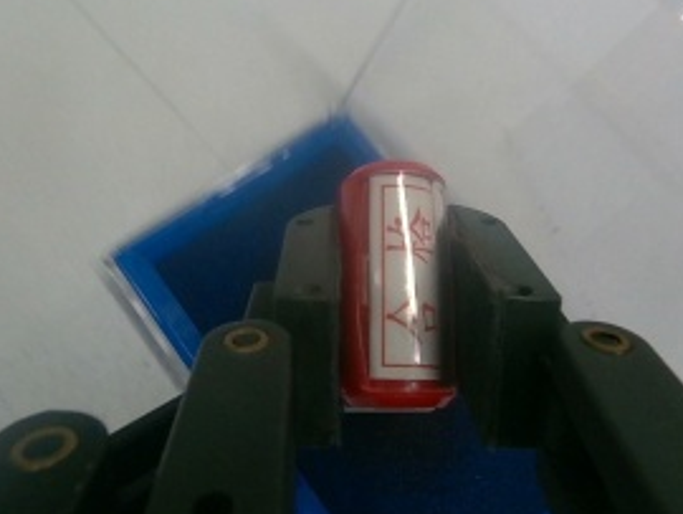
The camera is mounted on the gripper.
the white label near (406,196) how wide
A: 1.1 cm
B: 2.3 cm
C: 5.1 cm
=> A
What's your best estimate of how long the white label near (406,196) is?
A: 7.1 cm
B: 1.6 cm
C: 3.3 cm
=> C
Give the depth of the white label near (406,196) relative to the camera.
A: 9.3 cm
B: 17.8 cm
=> A
